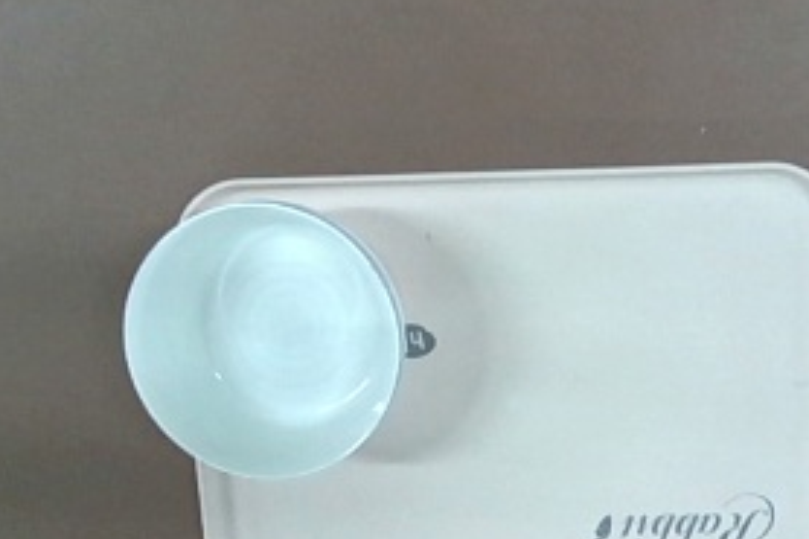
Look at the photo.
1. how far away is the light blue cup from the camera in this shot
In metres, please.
0.521
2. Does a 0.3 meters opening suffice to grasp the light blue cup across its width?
Yes
